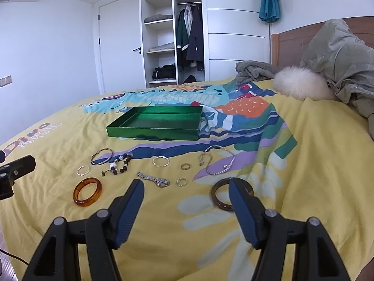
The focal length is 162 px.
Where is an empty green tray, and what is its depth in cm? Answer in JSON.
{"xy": [153, 132], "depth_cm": 46.6}
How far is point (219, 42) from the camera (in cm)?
147.7
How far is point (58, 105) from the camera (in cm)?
164.2
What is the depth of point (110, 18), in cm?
189.9
